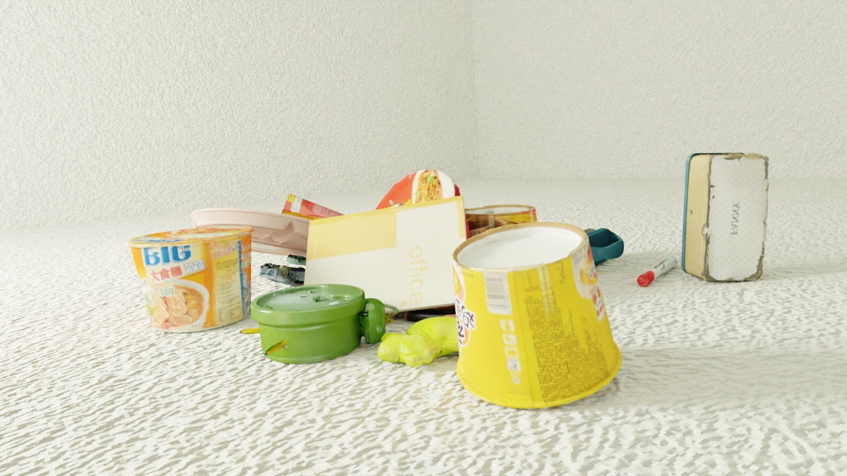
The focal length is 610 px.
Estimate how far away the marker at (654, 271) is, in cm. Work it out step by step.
Edge pixels: (638, 284), (676, 259)
Physical size across the view ≈ 6.3 cm
Size in the image = sqrt((676 - 638)^2 + (284 - 259)^2) = 45 px
Depth = focal length * physical size / size in the image = 610 * 6.3 / 45 = 85.4 cm
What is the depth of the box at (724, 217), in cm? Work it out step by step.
Edge pixels: (728, 153), (722, 281)
Physical size across the view ≈ 17.0 cm
Size in the image = sqrt((728 - 722)^2 + (281 - 153)^2) = 128 px
Depth = focal length * physical size / size in the image = 610 * 17.0 / 128 = 81.0 cm
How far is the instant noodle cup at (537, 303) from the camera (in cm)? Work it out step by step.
Edge pixels: (537, 222), (537, 408)
Physical size across the view ≈ 15.3 cm
Size in the image = 408 - 222 = 186 px
Depth = focal length * physical size / size in the image = 610 * 15.3 / 186 = 50.2 cm
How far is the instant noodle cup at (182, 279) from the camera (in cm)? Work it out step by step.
Edge pixels: (132, 256), (251, 256)
Physical size across the view ≈ 15.0 cm
Size in the image = 251 - 132 = 119 px
Depth = focal length * physical size / size in the image = 610 * 15.0 / 119 = 76.9 cm
